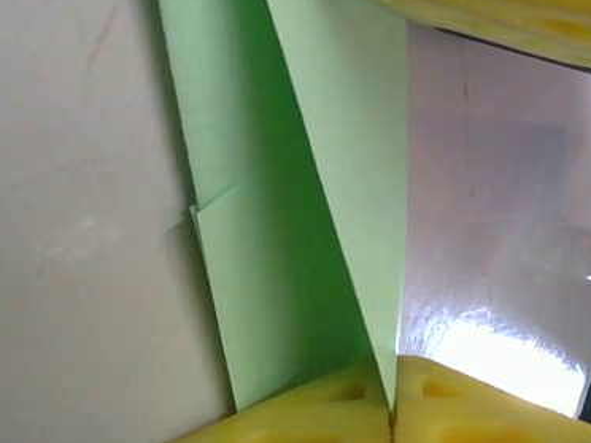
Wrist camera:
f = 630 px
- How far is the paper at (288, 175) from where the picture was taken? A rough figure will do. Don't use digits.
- three inches
